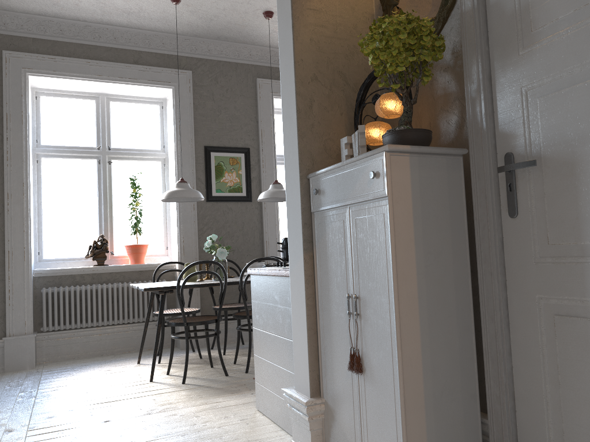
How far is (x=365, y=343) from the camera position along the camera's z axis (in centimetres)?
193

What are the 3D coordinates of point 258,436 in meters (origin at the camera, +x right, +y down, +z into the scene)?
(-0.30, 1.11, 2.64)

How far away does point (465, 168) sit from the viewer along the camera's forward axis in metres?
2.01

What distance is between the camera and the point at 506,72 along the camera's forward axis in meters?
1.79

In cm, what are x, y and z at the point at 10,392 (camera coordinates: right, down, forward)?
(-230, 129, 384)

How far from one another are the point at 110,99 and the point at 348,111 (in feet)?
13.2

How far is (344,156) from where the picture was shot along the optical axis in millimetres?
2241

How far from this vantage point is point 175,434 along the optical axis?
273 centimetres

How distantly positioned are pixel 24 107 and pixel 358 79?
12.5 ft

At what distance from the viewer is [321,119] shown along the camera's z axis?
2.40 meters

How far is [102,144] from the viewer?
5476 millimetres

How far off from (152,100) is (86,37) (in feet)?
2.99

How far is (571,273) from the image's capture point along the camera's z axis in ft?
5.16

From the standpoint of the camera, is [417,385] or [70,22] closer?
[417,385]

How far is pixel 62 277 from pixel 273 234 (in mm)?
2206

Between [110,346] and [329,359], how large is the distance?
377 centimetres

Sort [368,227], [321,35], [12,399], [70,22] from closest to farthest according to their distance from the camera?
[368,227] → [321,35] → [12,399] → [70,22]

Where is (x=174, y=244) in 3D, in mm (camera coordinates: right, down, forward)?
(-1535, 258, 5511)

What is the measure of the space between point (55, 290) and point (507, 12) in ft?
15.5

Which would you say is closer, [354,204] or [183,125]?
[354,204]

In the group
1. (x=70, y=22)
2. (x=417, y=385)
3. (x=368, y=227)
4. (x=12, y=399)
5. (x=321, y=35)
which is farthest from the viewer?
(x=70, y=22)

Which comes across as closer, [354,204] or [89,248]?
[354,204]

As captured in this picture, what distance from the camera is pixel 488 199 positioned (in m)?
1.83
